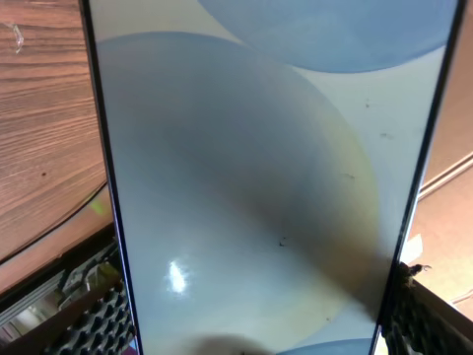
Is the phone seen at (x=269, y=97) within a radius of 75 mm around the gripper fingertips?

yep

